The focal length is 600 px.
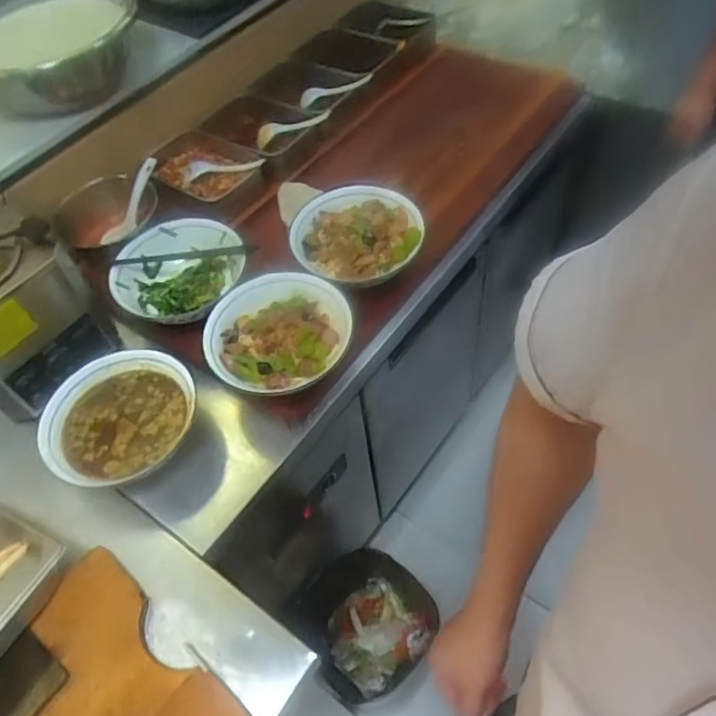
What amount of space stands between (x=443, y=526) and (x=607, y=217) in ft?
3.232

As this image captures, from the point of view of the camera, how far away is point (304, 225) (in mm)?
1027

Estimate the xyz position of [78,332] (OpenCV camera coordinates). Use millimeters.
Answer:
(-426, -39, 920)

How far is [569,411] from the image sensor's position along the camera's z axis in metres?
0.420

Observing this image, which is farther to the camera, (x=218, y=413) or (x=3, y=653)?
(x=218, y=413)

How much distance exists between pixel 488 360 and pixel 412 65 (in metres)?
0.793

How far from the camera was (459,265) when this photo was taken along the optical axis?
1.153 metres

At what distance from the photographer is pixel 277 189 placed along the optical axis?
1.207 metres

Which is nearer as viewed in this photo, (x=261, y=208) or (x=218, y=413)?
(x=218, y=413)

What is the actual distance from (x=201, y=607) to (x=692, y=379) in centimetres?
67.1

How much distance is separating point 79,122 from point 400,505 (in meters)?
1.146

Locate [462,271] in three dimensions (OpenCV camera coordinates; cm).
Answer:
(20.3, -16.9, 117.4)

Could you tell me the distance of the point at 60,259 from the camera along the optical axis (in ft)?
2.978

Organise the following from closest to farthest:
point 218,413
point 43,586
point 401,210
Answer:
point 43,586, point 218,413, point 401,210

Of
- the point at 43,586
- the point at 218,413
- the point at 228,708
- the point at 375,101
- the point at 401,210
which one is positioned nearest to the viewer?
the point at 228,708

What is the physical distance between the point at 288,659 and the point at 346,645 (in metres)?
0.681

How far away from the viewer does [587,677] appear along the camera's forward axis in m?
0.289

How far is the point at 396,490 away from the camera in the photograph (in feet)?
5.159

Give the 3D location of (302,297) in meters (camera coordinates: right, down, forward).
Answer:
(-0.085, -0.093, 0.923)

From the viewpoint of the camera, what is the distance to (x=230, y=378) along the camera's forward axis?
850mm

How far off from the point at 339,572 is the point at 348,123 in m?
0.973

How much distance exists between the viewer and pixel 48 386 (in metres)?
0.920

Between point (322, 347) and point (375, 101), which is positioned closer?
point (322, 347)
